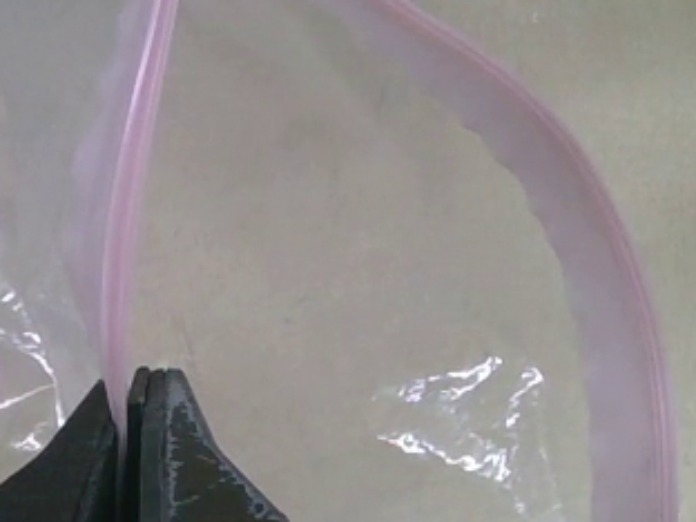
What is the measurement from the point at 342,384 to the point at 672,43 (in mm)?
169

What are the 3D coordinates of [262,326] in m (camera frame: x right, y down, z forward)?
(-0.029, 0.022, 0.318)

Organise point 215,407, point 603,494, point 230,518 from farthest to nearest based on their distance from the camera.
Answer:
point 603,494
point 215,407
point 230,518

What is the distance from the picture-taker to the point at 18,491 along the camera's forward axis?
3.57 inches

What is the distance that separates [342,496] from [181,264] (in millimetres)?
93

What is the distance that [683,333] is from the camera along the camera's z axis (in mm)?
351

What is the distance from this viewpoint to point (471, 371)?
0.334 meters

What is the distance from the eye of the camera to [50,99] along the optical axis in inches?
11.69

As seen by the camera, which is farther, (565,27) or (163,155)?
(565,27)

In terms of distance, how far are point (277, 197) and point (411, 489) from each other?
0.349ft

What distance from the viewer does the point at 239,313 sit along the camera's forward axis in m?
0.316

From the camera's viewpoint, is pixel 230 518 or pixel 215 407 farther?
pixel 215 407

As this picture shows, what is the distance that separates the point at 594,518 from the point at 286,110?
171 mm

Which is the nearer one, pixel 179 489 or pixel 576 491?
pixel 179 489

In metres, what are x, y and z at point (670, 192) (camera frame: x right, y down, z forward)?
(0.110, -0.024, 0.353)

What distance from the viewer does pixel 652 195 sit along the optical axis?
0.352 metres

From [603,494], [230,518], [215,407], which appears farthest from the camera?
[603,494]

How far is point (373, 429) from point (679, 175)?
0.140 metres

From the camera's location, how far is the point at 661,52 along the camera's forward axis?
14.00 inches

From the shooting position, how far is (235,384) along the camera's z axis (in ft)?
1.033

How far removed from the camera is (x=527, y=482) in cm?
33.6

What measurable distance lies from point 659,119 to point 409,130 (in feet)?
0.295

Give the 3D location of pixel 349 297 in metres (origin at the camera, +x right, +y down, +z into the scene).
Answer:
(-0.001, 0.012, 0.325)
